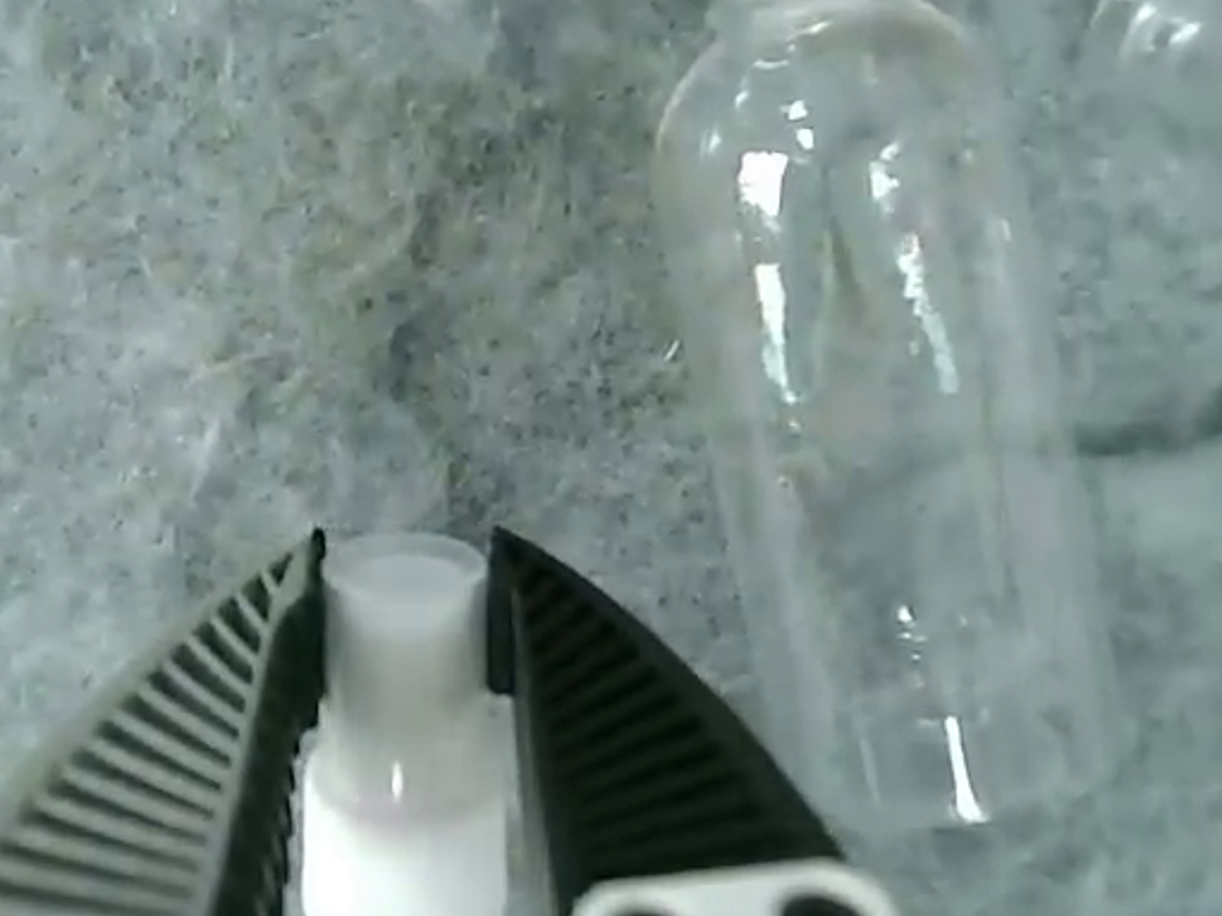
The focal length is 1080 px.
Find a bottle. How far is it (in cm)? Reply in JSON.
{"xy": [869, 350], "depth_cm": 14.7}
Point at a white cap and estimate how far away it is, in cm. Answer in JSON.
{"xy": [402, 881], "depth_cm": 12.9}
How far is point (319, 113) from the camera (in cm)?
14.9
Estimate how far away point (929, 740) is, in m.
0.156
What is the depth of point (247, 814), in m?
0.091
